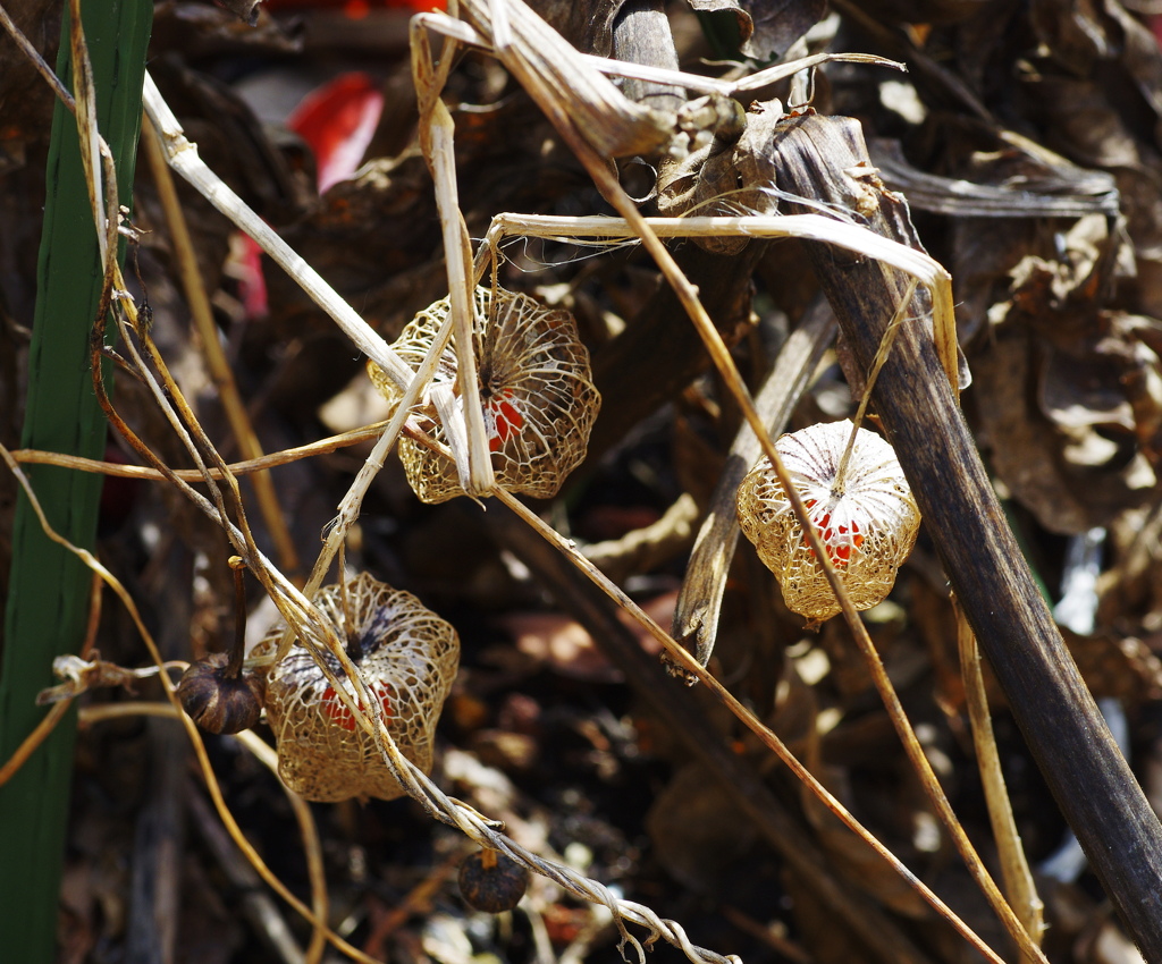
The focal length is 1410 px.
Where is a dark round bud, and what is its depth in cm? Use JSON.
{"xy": [220, 695], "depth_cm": 25.0}
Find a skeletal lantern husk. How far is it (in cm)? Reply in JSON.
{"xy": [390, 677], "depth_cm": 26.4}
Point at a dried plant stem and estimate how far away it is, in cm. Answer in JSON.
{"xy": [453, 255], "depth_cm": 21.6}
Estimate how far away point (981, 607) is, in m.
0.232
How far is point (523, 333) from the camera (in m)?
0.258
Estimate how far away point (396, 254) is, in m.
0.341
